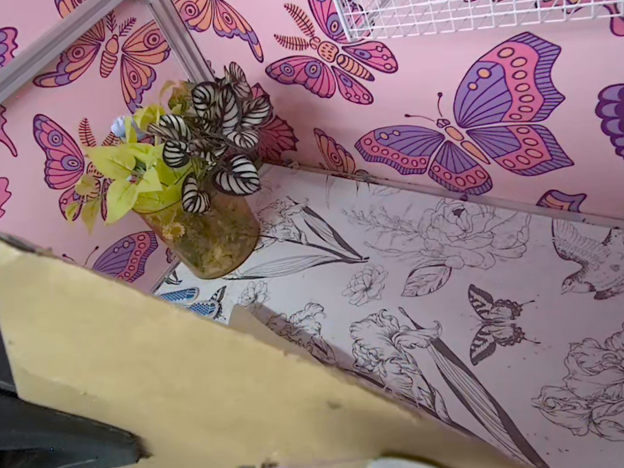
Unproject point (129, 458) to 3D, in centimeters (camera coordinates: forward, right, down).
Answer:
(16.3, -6.8, 7.7)

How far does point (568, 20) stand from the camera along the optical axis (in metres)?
0.463

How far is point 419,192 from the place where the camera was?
728 mm

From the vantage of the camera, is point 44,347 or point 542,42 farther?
point 542,42

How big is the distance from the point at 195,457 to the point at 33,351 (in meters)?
0.066

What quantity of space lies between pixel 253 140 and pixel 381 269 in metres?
0.237

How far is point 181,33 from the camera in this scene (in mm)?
803

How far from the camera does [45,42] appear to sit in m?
0.641

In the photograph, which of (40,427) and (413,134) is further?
(413,134)

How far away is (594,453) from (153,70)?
78.6cm

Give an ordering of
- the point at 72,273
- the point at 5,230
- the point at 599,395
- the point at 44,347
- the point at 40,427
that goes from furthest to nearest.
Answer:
the point at 5,230 → the point at 599,395 → the point at 40,427 → the point at 44,347 → the point at 72,273

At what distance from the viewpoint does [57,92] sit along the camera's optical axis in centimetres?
69.0

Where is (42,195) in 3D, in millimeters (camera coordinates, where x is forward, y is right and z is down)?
(703, -441, -58)

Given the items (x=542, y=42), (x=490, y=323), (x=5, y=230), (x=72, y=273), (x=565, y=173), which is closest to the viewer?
(x=72, y=273)

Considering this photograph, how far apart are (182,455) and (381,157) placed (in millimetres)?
637

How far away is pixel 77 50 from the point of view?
0.699m

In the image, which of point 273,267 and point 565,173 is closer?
point 565,173

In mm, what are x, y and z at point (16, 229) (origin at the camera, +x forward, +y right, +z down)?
(684, -474, -6)

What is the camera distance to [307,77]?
0.720 metres

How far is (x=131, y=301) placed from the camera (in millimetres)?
106

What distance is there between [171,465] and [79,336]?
7.6cm

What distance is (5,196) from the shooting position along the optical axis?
662 millimetres

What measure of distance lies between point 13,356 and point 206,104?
0.507m
